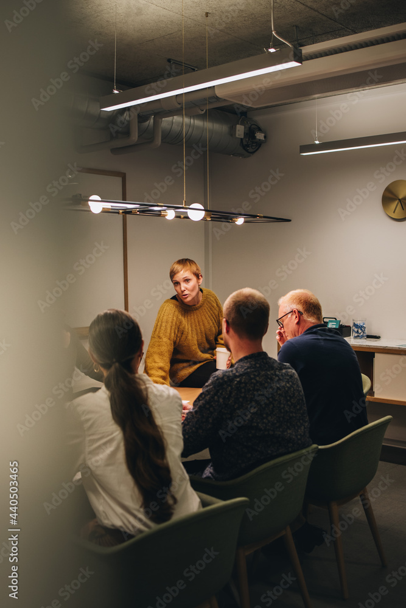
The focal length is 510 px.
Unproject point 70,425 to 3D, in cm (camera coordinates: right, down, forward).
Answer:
(-13, 12, 51)

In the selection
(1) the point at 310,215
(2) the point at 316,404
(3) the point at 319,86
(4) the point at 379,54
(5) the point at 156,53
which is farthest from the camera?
(1) the point at 310,215

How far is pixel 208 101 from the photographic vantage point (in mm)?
4199

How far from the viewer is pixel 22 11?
454mm

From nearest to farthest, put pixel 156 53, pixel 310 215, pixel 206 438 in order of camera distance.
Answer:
1. pixel 206 438
2. pixel 156 53
3. pixel 310 215

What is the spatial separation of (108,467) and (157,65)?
13.2 feet

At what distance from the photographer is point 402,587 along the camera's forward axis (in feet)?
7.48

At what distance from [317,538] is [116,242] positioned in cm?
331

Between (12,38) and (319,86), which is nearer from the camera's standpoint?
(12,38)

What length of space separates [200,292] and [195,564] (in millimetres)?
1941

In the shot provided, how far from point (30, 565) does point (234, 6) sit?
12.2 ft

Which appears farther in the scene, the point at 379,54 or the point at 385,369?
the point at 385,369

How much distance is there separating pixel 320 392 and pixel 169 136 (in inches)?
131

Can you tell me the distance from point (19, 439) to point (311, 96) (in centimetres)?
361

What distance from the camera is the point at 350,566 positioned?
8.09 ft

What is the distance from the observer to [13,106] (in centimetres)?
46

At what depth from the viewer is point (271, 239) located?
5.46m

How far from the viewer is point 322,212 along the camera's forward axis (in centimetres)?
507

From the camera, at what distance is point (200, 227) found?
19.4 feet

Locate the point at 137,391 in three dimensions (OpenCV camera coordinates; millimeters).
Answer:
(-179, 237, 1391)

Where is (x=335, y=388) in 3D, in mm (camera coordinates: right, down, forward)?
(565, 361, 2188)

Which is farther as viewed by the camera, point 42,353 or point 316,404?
point 316,404

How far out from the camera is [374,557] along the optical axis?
254cm
